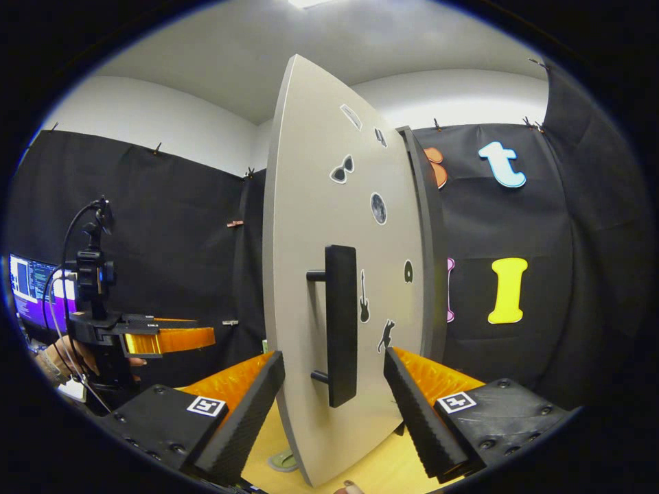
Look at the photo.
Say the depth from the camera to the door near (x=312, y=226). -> Maybe 7.1 in.
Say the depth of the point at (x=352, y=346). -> Maybe 6.2 in.
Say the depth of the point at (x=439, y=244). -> Maybe 19.0 in.
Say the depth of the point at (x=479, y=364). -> Maybe 26.4 in.
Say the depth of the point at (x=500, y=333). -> Maybe 25.8 in.
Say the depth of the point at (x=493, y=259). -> Maybe 28.4 in.
